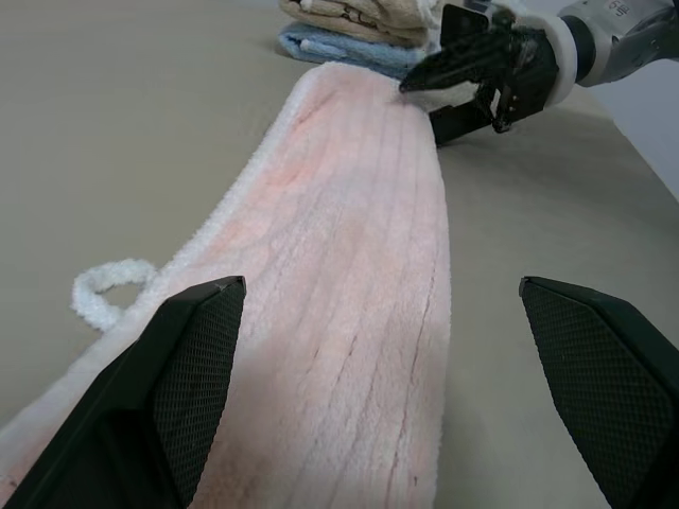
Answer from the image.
1. Which is closer to the camera if you compare point <286, 170> and point <362, 371>?
point <362, 371>
2. Which is closer to the camera if you compare point <399, 277> and point <399, 387>?
point <399, 387>
3. Which is closer to the camera if you compare point <219, 310> and point <105, 312>?
point <219, 310>
4. Distance of point <642, 453> from the lens, in cm? Digits only.
6.3
5. Can you measure point <642, 453> to point <286, 170>, in cm? Digits only.
19.3
